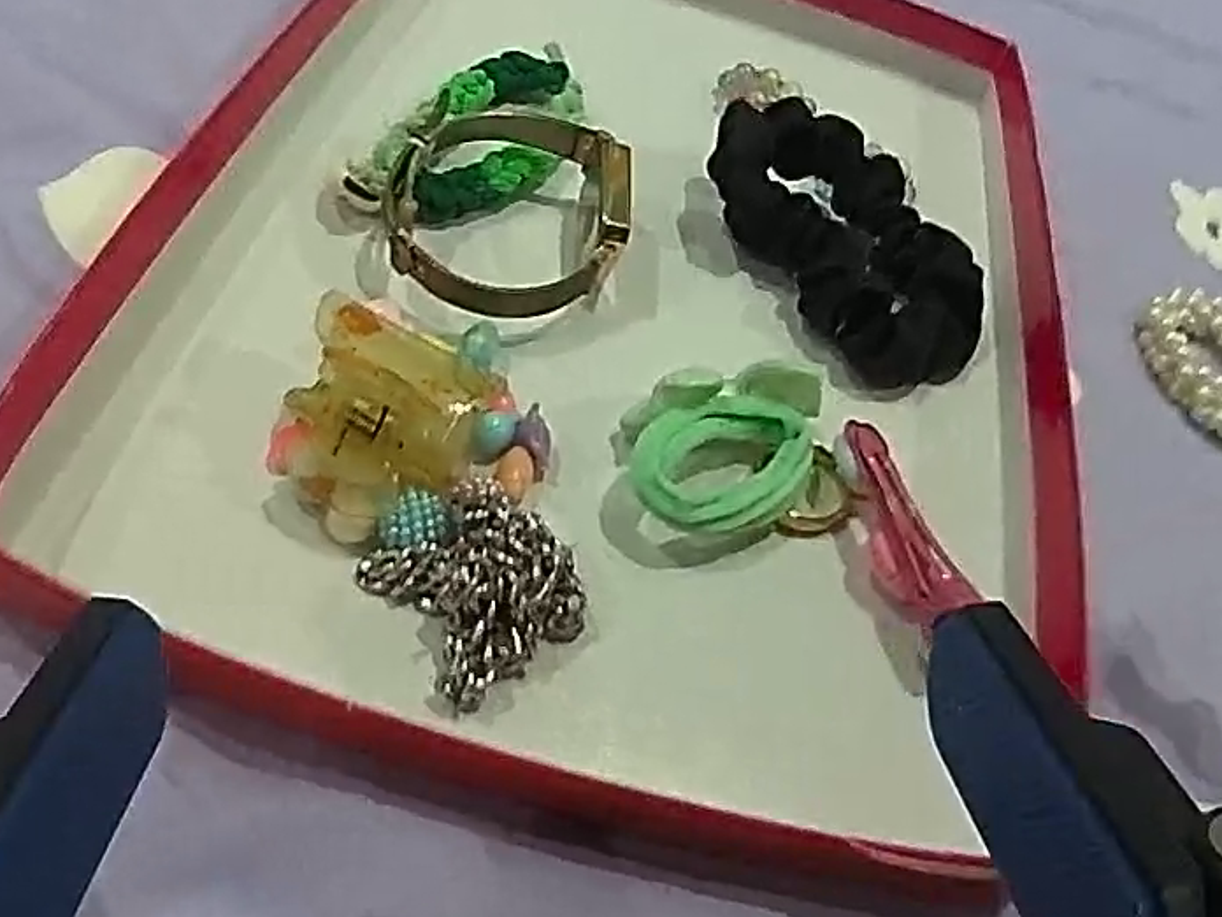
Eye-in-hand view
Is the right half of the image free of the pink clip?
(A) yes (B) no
(B) no
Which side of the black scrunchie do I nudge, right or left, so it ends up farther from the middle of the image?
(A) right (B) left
(B) left
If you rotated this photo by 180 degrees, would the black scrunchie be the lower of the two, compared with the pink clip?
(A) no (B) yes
(B) yes
